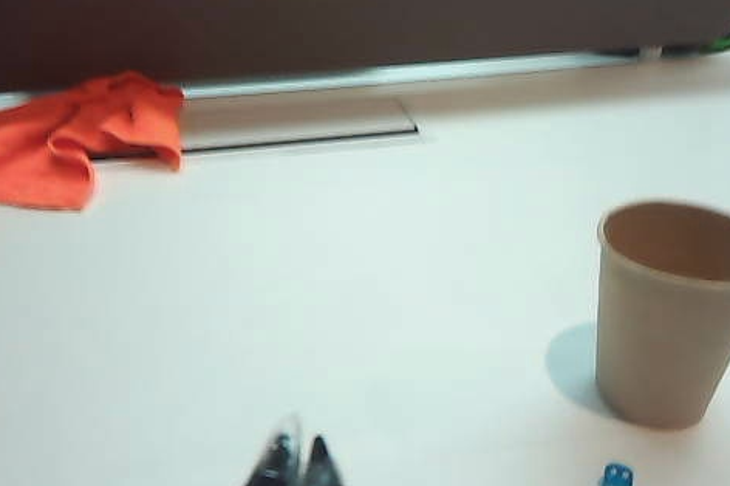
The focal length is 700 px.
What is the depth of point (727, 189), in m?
0.552
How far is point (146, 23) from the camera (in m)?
0.675
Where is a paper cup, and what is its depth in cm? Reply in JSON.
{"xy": [681, 308], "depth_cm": 29.6}
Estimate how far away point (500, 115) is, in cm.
68.8
